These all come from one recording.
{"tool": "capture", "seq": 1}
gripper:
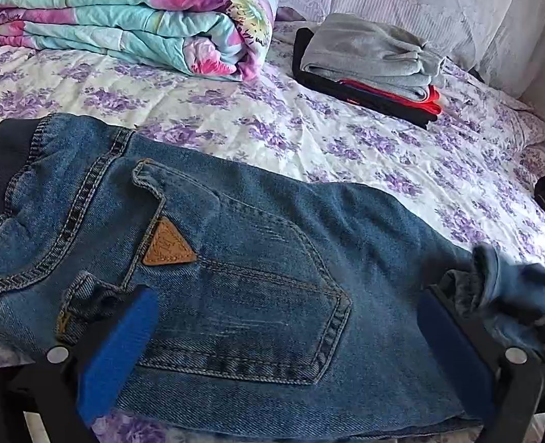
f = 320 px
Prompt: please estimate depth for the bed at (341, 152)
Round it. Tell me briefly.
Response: Around 13 in.

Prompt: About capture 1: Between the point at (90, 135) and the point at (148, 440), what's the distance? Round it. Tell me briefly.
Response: Around 6 in.

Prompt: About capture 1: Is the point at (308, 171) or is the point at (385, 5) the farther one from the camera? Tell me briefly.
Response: The point at (385, 5) lies farther out.

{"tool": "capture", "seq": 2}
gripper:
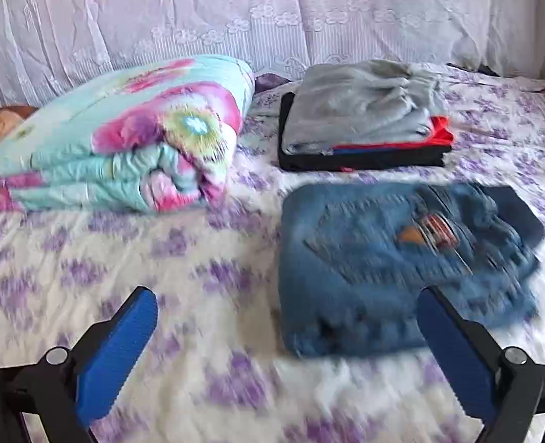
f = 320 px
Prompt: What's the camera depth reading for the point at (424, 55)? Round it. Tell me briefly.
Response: Somewhere near 23 in.

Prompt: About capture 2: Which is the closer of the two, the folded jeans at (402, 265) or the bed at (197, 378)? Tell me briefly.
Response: It's the bed.

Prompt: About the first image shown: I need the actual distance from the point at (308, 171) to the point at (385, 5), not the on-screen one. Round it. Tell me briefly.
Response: About 25 in apart.

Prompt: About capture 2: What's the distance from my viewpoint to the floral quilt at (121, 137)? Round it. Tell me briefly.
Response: Close to 14 in.

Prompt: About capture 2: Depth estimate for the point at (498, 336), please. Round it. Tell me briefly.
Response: 9 in.

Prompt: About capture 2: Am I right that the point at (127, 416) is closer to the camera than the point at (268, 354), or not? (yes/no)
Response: yes

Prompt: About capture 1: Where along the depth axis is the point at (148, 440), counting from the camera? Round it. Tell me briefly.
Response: It's about 4 in away.

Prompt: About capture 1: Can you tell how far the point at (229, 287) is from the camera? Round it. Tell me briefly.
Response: 5 in from the camera.

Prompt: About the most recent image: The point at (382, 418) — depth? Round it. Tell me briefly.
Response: Close to 7 in.

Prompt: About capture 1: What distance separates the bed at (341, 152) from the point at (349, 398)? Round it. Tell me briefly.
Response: Approximately 11 in.

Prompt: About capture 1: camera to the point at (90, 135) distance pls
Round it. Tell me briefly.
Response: Somewhere near 6 in.

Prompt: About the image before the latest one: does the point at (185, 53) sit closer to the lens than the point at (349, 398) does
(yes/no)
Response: no

